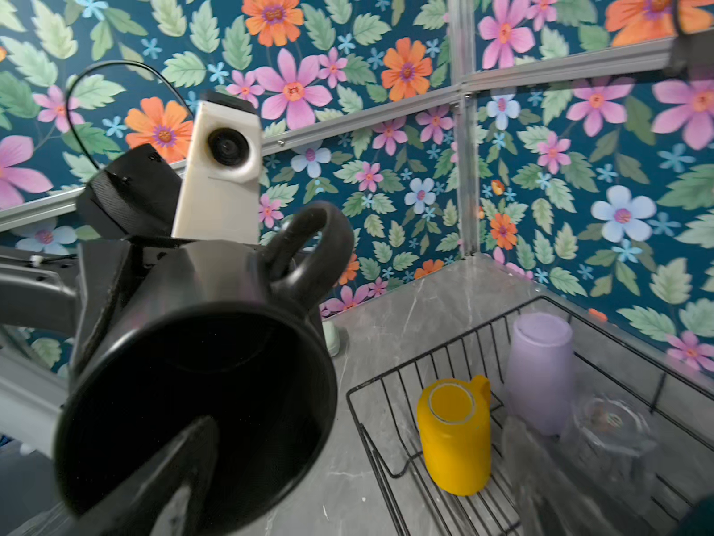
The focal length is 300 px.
Would choosing the lilac tumbler be an error if the request was for whichever of the lilac tumbler and the black mug @ column 218, row 309 is further right in the image?
a. yes
b. no
=> b.
If the lilac tumbler and the black mug @ column 218, row 309 were towed in a line straight toward the camera, would the black mug @ column 218, row 309 be in front?
a. no
b. yes
=> b.
Suppose the yellow mug @ column 453, row 410 is moved to where the black mug @ column 218, row 309 now sits. Which way does it go in the image, right or left?
a. right
b. left
=> b.
Which image half, right or left, should the arm drop a lid in so it is on the other side from the lilac tumbler?
a. right
b. left
=> b.
Should the photographer's focus distance for the black mug @ column 218, row 309 be set nearer or farther compared with that for the lilac tumbler?
a. nearer
b. farther
=> a.
